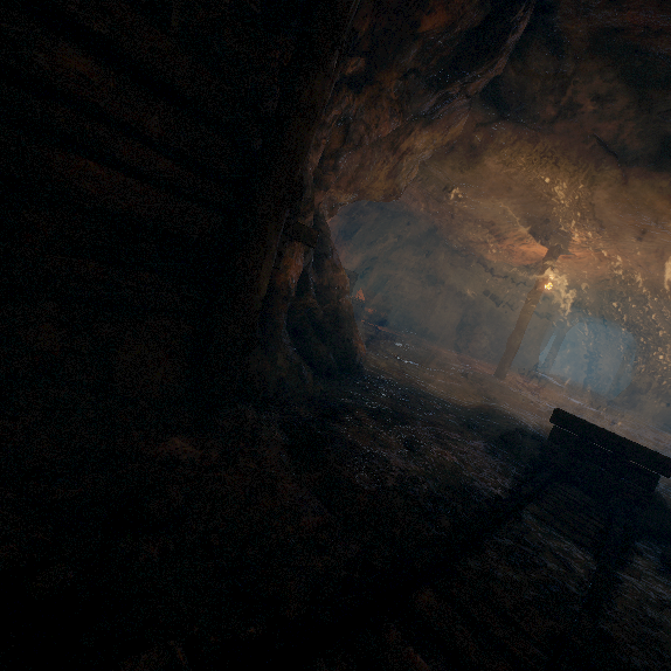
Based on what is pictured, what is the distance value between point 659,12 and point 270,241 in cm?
443

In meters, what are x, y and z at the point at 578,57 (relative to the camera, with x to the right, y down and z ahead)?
(3.10, -3.54, 4.70)

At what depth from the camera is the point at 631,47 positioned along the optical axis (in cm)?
417

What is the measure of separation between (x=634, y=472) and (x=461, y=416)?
7.11 feet

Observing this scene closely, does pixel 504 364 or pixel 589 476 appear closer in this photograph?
pixel 589 476

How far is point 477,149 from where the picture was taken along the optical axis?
7.77 metres

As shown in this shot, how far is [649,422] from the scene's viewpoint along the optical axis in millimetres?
15887

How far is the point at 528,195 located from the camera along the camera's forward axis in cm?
834

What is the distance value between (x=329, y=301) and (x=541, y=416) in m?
5.64

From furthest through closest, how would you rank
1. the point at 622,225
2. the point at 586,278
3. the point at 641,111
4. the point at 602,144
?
1. the point at 586,278
2. the point at 622,225
3. the point at 602,144
4. the point at 641,111

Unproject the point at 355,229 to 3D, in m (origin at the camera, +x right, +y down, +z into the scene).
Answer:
(1.05, -5.25, 18.59)

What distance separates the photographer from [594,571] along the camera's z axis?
2.60 m

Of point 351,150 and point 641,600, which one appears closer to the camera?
point 641,600

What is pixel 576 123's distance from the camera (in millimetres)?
5745

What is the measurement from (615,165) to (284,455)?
24.1 feet

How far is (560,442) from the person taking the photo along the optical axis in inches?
171

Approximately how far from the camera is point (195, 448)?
256 centimetres

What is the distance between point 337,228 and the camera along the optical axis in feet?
57.8

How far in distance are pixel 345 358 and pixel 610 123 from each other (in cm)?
535

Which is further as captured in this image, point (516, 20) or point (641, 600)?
point (516, 20)

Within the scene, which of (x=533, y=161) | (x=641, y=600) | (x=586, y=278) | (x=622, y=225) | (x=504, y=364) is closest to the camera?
(x=641, y=600)

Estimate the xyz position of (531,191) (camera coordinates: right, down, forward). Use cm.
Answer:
(431, -316, 810)

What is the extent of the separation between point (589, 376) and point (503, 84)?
28.8 meters
